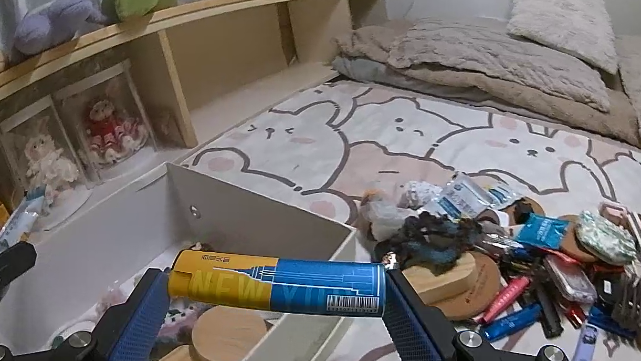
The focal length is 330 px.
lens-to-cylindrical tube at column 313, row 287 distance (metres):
0.102
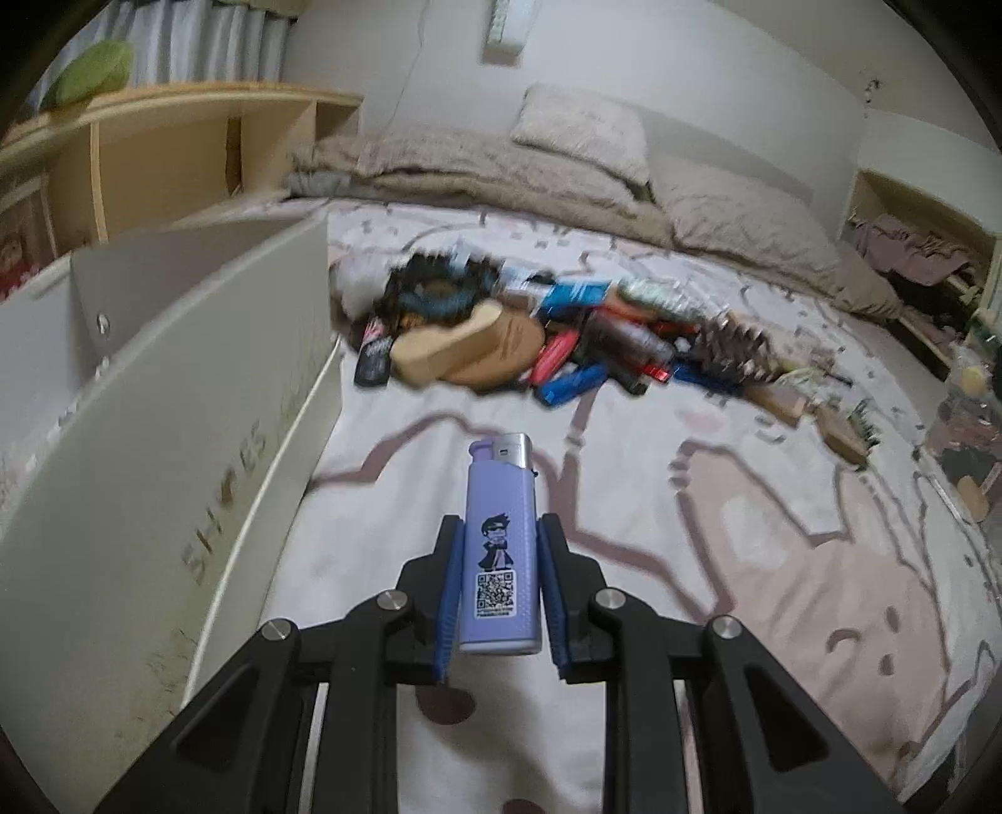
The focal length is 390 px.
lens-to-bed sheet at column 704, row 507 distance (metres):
0.215
